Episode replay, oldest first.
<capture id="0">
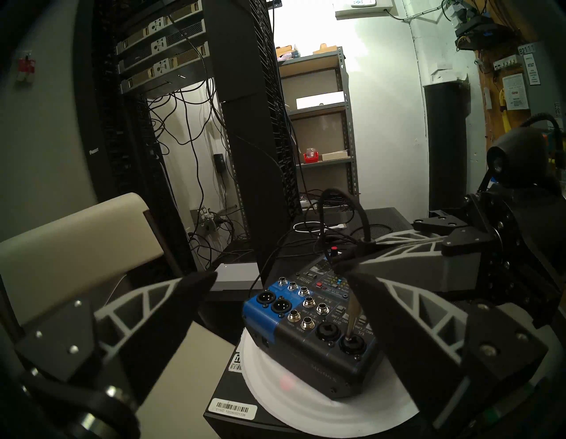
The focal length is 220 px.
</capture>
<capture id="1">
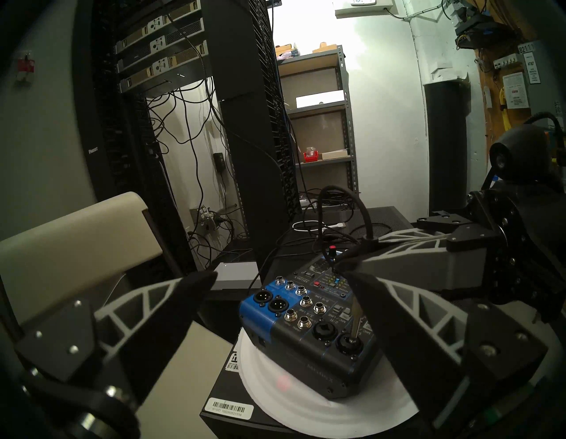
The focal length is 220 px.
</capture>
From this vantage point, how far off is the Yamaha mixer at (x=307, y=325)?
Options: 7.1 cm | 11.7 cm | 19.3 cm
19.3 cm
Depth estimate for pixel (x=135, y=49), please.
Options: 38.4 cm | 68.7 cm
68.7 cm
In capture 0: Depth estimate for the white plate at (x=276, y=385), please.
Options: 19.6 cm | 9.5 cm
19.6 cm
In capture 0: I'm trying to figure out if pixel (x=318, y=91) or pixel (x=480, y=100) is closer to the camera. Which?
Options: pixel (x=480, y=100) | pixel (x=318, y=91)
pixel (x=480, y=100)
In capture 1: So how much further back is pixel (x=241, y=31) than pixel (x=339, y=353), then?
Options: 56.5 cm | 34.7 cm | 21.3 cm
34.7 cm
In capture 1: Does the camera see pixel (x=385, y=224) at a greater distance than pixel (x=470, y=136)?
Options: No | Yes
No
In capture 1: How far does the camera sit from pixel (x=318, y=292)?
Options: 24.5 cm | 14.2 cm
24.5 cm
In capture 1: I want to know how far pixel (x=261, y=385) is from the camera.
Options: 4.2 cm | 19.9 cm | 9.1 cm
19.9 cm
